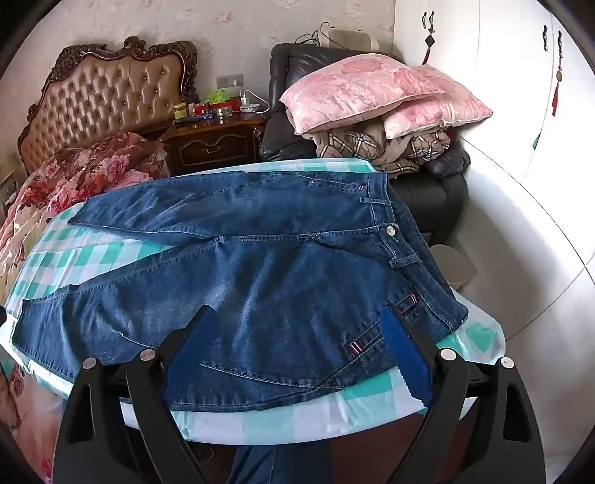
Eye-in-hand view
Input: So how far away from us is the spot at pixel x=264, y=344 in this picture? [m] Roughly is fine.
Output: The camera sees the spot at pixel x=264, y=344 at a depth of 0.26 metres.
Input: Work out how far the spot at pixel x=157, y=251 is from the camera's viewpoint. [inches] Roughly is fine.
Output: The estimated depth of the spot at pixel x=157, y=251 from the camera is 15 inches.
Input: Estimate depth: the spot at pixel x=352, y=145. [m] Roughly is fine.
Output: The range from the camera to the spot at pixel x=352, y=145 is 0.74 metres.
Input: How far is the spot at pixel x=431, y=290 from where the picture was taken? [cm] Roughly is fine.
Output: From where the picture was taken, the spot at pixel x=431, y=290 is about 31 centimetres away.
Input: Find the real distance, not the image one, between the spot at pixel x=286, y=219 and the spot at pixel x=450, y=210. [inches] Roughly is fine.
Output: Between the spot at pixel x=286, y=219 and the spot at pixel x=450, y=210, the distance is 31 inches.
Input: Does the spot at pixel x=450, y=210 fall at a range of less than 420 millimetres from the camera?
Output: no
